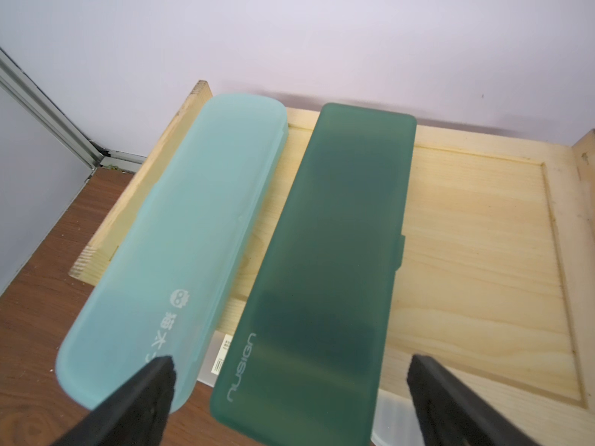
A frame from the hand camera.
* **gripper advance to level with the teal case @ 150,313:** 4.7 cm
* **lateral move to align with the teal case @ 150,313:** 7.7 cm to the left
